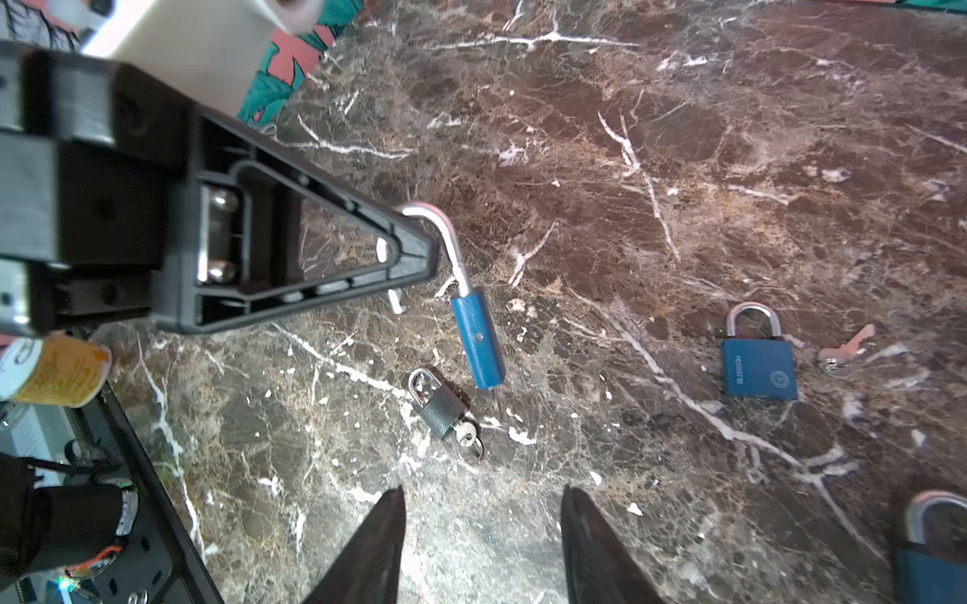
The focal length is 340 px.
[request] To bring the loose key @ (847, 348) and the gripper together by moving only the gripper, which way should it go in the camera view: right or left?
[reply] right
[request] If the loose key @ (847, 348) were pushed straight toward the small dark padlock @ (442, 410), which way would it move from the camera's view, right or left?
[reply] left
